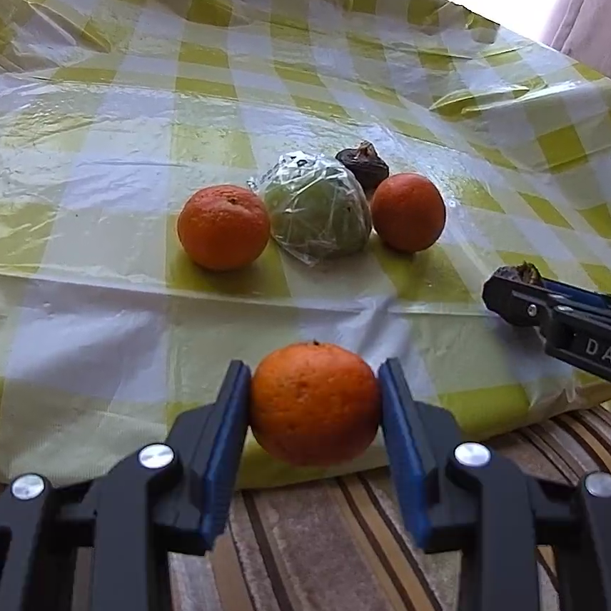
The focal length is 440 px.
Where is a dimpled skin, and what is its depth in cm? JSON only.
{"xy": [315, 402], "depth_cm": 10.3}
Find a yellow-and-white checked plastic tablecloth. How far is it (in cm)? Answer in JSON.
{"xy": [33, 166], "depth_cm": 21.1}
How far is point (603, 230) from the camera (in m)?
0.450
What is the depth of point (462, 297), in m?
0.245
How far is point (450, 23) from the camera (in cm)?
64.2
